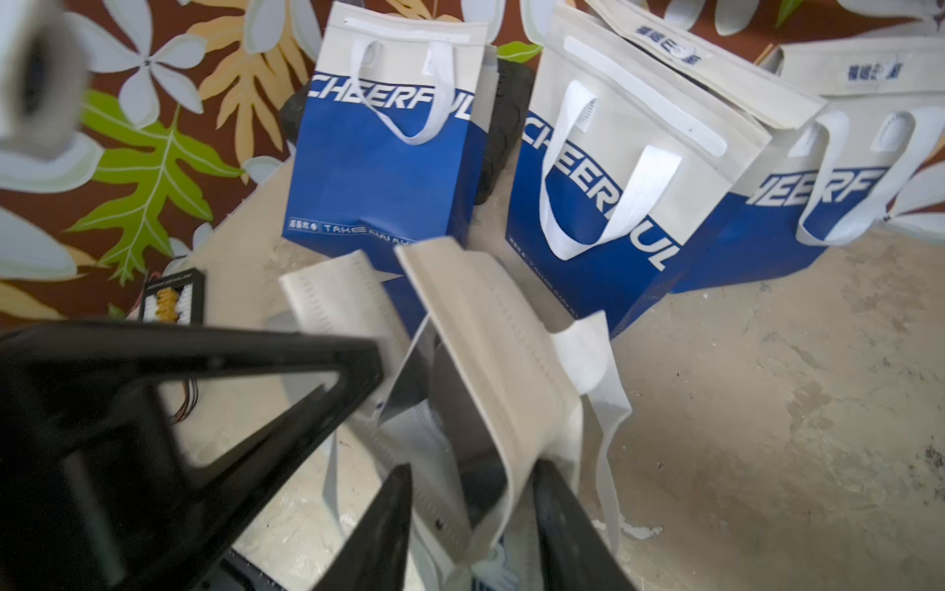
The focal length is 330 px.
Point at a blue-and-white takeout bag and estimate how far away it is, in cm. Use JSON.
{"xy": [638, 148], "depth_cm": 25.5}
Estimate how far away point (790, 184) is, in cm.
30.8
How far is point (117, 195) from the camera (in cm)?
43.1
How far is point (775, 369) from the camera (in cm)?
39.9
